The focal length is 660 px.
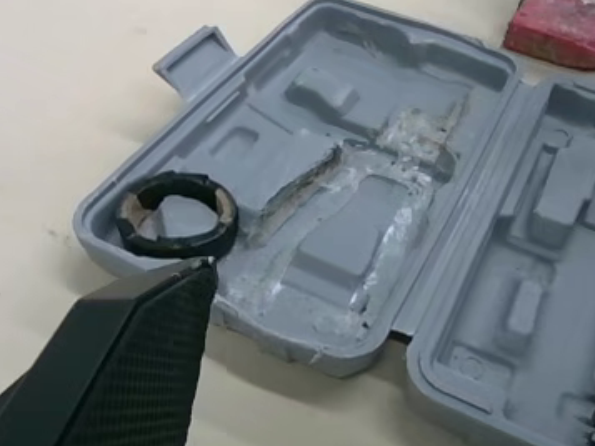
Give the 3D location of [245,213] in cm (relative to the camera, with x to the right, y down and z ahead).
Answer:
(-1.9, -0.3, 25.5)

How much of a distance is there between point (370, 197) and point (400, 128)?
4.7cm

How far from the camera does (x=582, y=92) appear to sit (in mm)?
302

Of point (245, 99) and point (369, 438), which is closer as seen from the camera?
point (369, 438)

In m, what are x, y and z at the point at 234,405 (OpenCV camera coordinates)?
(-0.020, 0.058, 0.211)

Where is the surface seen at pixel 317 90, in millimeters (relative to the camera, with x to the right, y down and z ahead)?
(9, -60, 300)

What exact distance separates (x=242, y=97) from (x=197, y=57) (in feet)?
0.084

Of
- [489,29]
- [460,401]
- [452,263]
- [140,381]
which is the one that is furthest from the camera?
[489,29]

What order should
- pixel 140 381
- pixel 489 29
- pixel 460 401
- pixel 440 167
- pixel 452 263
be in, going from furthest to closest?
pixel 489 29 → pixel 440 167 → pixel 452 263 → pixel 460 401 → pixel 140 381

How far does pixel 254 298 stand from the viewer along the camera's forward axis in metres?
0.231

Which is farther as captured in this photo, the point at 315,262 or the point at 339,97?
the point at 339,97

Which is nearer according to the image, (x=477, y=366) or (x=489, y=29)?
(x=477, y=366)

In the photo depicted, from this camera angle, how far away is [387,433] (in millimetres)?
204

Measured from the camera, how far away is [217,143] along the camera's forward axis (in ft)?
0.922

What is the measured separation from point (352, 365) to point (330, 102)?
0.435ft

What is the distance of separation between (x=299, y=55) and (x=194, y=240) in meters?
0.135

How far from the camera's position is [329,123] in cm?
29.6

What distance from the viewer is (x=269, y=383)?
0.710 feet

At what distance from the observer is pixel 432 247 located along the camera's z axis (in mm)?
239

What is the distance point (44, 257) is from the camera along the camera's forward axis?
25.0 cm

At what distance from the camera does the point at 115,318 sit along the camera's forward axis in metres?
0.074

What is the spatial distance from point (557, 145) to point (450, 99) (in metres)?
0.057

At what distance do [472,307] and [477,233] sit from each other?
0.030 m
